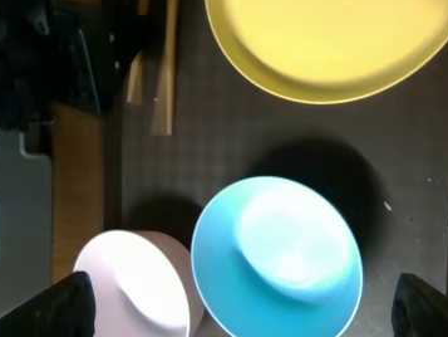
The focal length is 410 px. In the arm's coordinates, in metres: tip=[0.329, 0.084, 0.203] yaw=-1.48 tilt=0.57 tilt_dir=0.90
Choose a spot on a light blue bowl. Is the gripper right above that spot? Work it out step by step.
Light blue bowl: at (276, 260)
Where the gripper would land: (365, 196)
Error right in the image ≈ -0.064 m
Error up in the image ≈ -0.053 m
Image right, in the arm's axes = (cos(yaw), sin(yaw)) = (cos(-1.48), sin(-1.48)) = (0.091, -0.996)
Image up, in the arm's axes = (-sin(yaw), cos(yaw)) = (0.996, 0.091)
Move = error right * image right + error up * image up = -0.064 * (0.091, -0.996) + (-0.053) * (0.996, 0.091) = (-0.059, 0.059) m
New position = tip + move = (0.329, 0.084) + (-0.059, 0.059) = (0.270, 0.143) m
Distance to move = sqrt((-0.059)^2 + 0.059^2) = 0.083 m
Lined up (within 0.02 m)? 0.083 >= 0.02, so no
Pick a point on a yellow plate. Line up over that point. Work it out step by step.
Yellow plate: at (338, 8)
Where the gripper would land: (365, 196)
Error right in the image ≈ -0.020 m
Error up in the image ≈ 0.131 m
Image right, in the arm's axes = (cos(yaw), sin(yaw)) = (cos(-1.48), sin(-1.48)) = (0.091, -0.996)
Image up, in the arm's axes = (-sin(yaw), cos(yaw)) = (0.996, 0.091)
Move = error right * image right + error up * image up = -0.020 * (0.091, -0.996) + 0.131 * (0.996, 0.091) = (0.129, 0.032) m
New position = tip + move = (0.329, 0.084) + (0.129, 0.032) = (0.458, 0.116) m
Distance to move = sqrt(0.129^2 + 0.032^2) = 0.133 m
Already lined up (within 0.02 m)? 0.133 >= 0.02, so no
